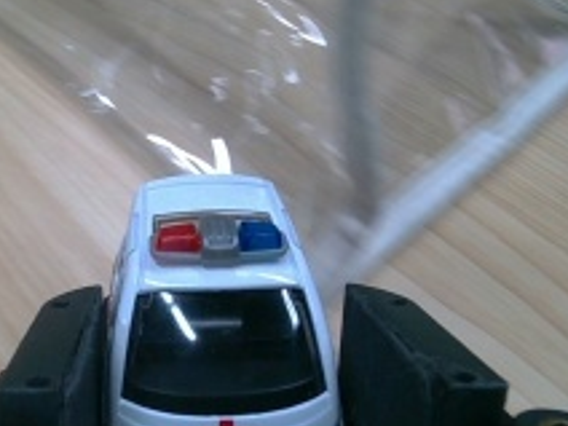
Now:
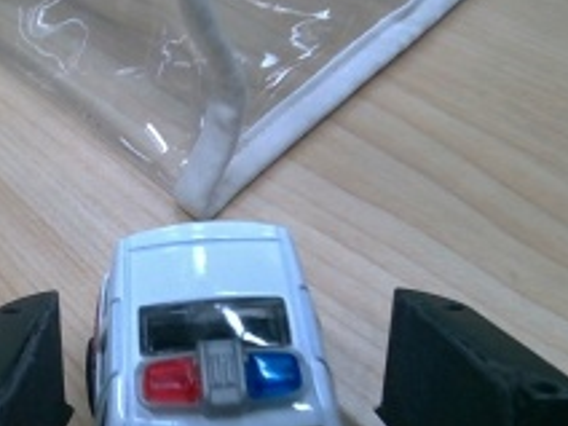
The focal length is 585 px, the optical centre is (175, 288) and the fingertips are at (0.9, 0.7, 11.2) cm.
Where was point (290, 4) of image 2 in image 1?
[396, 105]
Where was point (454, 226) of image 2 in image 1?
[546, 352]
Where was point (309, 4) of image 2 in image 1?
[412, 106]
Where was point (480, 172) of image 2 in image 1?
out of view
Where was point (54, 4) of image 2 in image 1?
[148, 65]
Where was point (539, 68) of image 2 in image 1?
out of view
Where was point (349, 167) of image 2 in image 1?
[445, 279]
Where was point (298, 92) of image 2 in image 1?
[405, 198]
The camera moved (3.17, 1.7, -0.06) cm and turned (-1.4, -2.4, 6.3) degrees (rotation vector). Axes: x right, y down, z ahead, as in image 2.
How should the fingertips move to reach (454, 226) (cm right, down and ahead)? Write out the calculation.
In image 1: (546, 352)
Lens distortion: small
Corrected for the turn = (546, 352) rotated by (1.4, 2.4, -6.3) degrees = (585, 296)
Disparity in x = 585 - 454 = 131 px
Pixels from centre = 585 - 175 = 410 px
Depth = (focal length × move right - pixels from centre × move ahead) / disparity = (585 × 3.17 - 410 × (-0.06)) / 131 = (1854.45 - (-24.6)) / 131 = 1879.05 / 131 = 14.3 cm
Right of the camera = (x - centre x) × depth / focal length = (454 - 175) × 14.3 / 585 = 6.8 cm
Down from the camera = (y - centre y) × depth / focal length = (226 - 288) × 14.3 / 585 = -1.5 cm
From the fingertips = (right, down, depth) - fingertips = (6.8, -1.5, 14.3) - (0.9, 0.7, 11.2) = (5.9, -2.2, 3.1) cm
Between the fingers? no
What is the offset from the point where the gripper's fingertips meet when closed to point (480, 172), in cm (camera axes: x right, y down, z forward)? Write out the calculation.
In image 1: out of view, so can't triangulate
Estimated depth ≈ 14.9 cm
Right of the camera = (x - centre x) × depth / focal length = (480 - 175) × 14.9 / 585 = 7.8 cm
Down from the camera = (y - centre y) × depth / focal length = (172 - 288) × 14.9 / 585 = -3.0 cm
From the fingertips = (right, down, depth) - fingertips = (7.8, -3.0, 14.9) - (0.9, 0.7, 11.2) = (6.9, -3.7, 3.7) cm
Between the fingers? no
